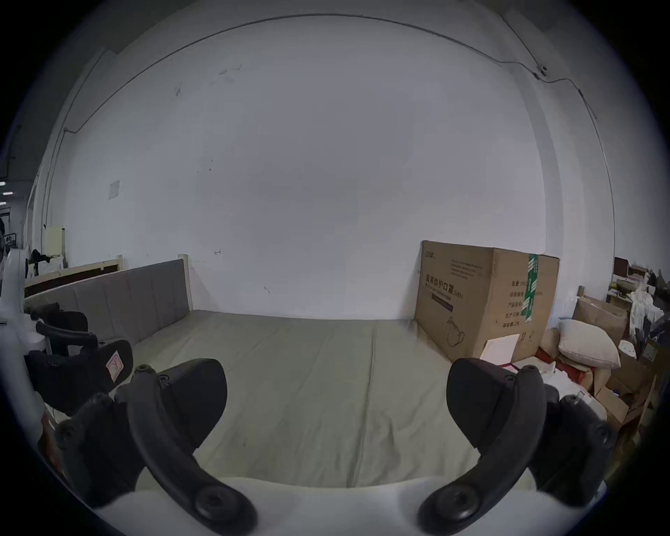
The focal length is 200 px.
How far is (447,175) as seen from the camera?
3.361 feet

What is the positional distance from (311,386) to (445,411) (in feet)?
1.441

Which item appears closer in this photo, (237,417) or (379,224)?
(237,417)

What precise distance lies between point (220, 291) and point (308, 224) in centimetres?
71.3

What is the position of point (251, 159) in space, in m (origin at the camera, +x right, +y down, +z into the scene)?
(-0.504, -0.655, 1.011)

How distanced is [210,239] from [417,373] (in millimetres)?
1319

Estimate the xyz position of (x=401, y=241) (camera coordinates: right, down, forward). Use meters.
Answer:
(0.389, -0.156, 1.107)

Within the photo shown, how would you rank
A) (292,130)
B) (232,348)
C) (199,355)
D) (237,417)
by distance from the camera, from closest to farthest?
(237,417), (199,355), (232,348), (292,130)

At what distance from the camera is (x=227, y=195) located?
1.045 meters

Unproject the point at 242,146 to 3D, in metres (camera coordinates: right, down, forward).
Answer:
(-0.576, -0.757, 0.992)

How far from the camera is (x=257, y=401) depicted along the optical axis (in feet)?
1.579

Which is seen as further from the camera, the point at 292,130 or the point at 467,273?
the point at 292,130

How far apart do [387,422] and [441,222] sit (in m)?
1.092

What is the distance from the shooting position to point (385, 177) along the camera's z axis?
1038 millimetres

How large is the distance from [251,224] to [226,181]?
0.336 m

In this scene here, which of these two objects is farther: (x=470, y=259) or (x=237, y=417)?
(x=470, y=259)

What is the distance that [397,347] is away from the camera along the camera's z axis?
844 mm

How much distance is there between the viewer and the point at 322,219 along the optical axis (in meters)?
1.081

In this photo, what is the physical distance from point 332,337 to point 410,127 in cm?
130.2

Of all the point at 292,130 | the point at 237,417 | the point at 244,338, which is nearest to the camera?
the point at 237,417

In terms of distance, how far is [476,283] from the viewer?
0.615 m

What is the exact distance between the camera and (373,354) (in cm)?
78.9

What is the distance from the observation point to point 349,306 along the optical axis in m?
1.162
